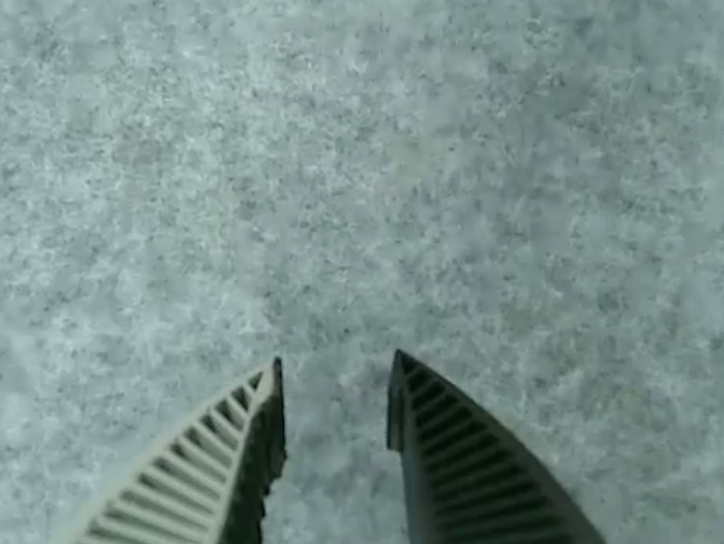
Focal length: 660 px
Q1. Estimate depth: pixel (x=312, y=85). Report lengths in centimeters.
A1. 14.2 cm

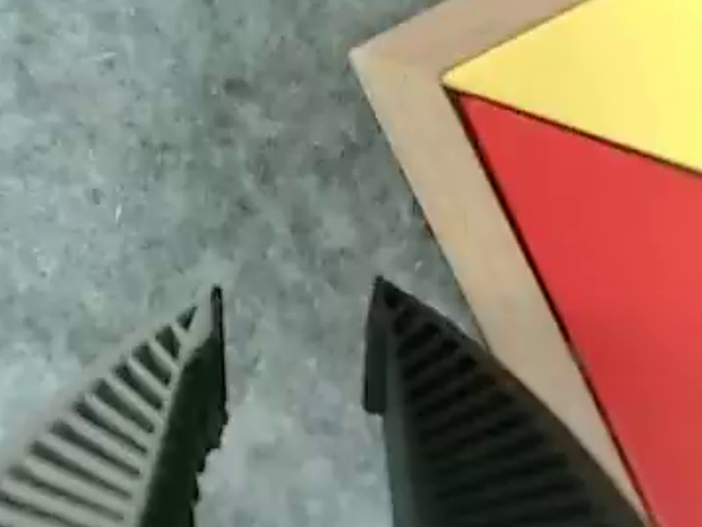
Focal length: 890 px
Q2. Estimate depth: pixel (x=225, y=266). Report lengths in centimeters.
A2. 13.9 cm

